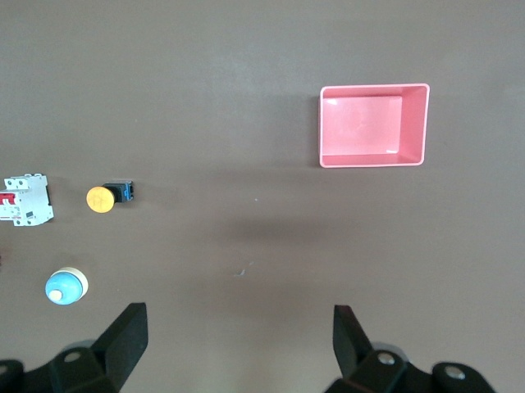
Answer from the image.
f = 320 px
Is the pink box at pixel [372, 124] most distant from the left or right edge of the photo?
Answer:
left
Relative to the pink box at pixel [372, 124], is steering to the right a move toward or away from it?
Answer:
toward
